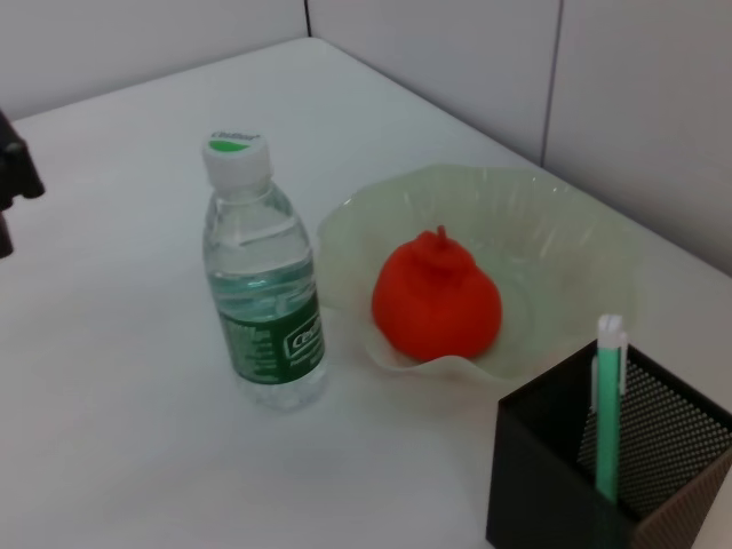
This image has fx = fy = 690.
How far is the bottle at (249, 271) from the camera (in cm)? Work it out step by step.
Actual size ≈ 5.8 cm
Opposite edges: (207, 277), (313, 263)
Apparent size = sqrt((313 - 207)^2 + (277 - 263)^2) = 107 px
Depth = focal length * actual size / apparent size = 690 * 5.8 / 107 = 37.4 cm
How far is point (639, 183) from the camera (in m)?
0.56
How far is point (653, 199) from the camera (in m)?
0.56
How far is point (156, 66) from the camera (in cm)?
81.7
